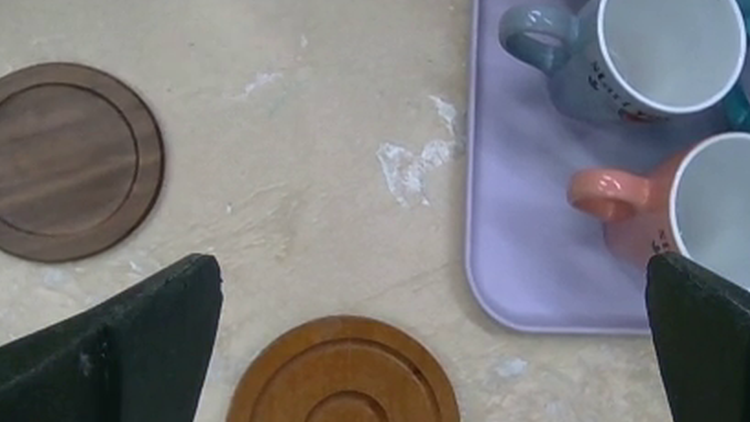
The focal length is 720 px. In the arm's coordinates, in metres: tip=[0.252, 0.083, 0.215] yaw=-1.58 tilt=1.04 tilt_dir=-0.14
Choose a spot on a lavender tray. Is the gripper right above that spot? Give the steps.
Lavender tray: at (518, 217)
Where the gripper would land: (342, 278)
Offset right in the image ≈ 0.088 m
Offset up in the image ≈ 0.032 m
Image right, in the arm's axes = (cos(yaw), sin(yaw)) = (cos(-1.58), sin(-1.58)) = (-0.009, -1.000)
Image up, in the arm's axes = (-sin(yaw), cos(yaw)) = (1.000, -0.009)
Move = offset right × image right + offset up × image up = 0.088 × (-0.009, -1.000) + 0.032 × (1.000, -0.009) = (0.031, -0.088) m
Target = tip + move = (0.252, 0.083) + (0.031, -0.088) = (0.283, -0.005) m
Distance to move = √(0.031² + (-0.088)²) = 0.093 m
Lined up (within 0.02 m)? 0.093 ≥ 0.02, so no
